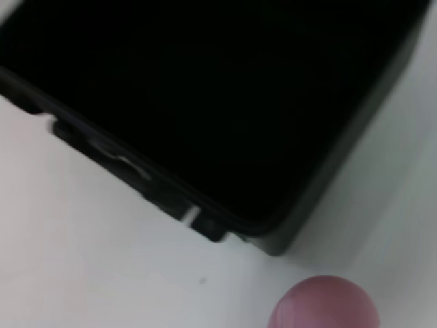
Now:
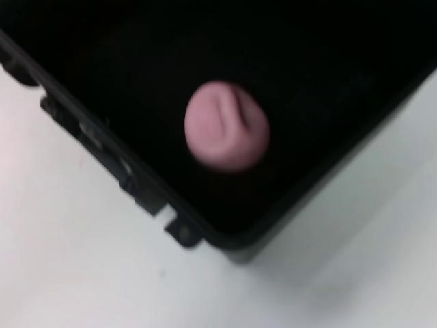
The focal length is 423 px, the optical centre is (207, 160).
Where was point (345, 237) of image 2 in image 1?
[377, 206]
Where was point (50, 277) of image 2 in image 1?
[95, 300]
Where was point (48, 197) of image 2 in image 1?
[79, 224]
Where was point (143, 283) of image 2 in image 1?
[185, 290]
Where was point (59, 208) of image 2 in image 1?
[91, 232]
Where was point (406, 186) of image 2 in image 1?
[430, 142]
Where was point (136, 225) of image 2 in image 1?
[167, 234]
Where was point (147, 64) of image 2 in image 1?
[148, 78]
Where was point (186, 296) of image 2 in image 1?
[228, 295]
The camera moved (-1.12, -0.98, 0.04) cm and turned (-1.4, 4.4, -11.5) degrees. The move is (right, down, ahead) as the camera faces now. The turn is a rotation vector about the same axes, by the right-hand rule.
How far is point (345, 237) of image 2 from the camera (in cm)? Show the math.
Same point in image 1: (377, 206)
Lens distortion: small
Corrected for the turn = (377, 206) rotated by (1.4, -4.4, 11.5) degrees = (329, 223)
Parallax in x = 329 − 345 = -16 px
Pixels from centre = 329 − 207 = 122 px
Depth = (focal length × move right − pixels from centre × move ahead) / parallax = (423 × (-1.12) − 122 × 0.04) / (-16) = (-473.76 − 4.88) / (-16) = -478.64 / (-16) = 29.9 cm
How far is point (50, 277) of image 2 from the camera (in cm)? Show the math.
Same point in image 1: (95, 300)
Lens distortion: small
Corrected for the turn = (95, 300) rotated by (1.4, -4.4, 11.5) degrees = (35, 263)
Parallax in x = 35 − 50 = -15 px
Pixels from centre = 35 − 207 = -172 px
Depth = (focal length × move right − pixels from centre × move ahead) / parallax = (423 × (-1.12) − (-172) × 0.04) / (-15) = (-473.76 − (-6.88)) / (-15) = -466.88 / (-15) = 31.1 cm
